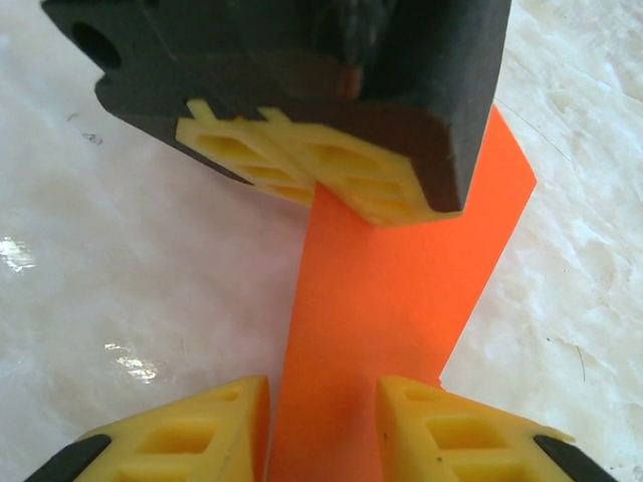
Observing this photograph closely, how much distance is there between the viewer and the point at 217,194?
13.3cm

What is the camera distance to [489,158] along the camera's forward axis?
149mm

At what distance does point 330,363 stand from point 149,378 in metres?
0.050

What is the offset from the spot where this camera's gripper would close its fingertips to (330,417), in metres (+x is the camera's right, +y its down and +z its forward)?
(0.001, 0.009, 0.007)

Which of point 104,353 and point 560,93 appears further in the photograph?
point 560,93

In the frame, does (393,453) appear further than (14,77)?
No

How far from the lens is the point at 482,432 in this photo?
69 mm

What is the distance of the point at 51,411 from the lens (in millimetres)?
96

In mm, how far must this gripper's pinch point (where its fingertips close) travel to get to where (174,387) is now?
44

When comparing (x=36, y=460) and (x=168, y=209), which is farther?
(x=168, y=209)

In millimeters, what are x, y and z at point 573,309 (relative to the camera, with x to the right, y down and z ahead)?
(112, 29, 174)

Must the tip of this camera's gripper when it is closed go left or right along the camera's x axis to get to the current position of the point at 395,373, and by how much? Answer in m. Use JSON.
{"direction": "right", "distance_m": 0.021}

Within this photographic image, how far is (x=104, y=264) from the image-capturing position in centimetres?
11.2

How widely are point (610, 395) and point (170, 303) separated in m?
0.178

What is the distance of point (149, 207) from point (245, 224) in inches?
1.20

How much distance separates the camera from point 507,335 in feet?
0.510

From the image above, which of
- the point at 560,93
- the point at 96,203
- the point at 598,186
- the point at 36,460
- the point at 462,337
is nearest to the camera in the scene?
the point at 36,460

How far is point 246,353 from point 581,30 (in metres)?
0.324

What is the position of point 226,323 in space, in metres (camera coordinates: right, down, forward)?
(-0.029, 0.024, 0.119)

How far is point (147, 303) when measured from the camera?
113mm

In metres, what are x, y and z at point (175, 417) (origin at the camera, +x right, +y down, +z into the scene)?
(-0.026, 0.031, 0.070)

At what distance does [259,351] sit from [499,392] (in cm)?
9.1

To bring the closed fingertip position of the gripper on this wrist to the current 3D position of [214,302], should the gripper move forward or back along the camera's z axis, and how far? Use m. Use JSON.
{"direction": "forward", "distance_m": 0.026}

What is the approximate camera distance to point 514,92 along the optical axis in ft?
0.719

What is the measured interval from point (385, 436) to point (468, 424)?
0.064 feet

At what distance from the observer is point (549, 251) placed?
18.2 centimetres

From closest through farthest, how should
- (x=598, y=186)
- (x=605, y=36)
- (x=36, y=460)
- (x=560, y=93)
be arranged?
(x=36, y=460) < (x=598, y=186) < (x=560, y=93) < (x=605, y=36)
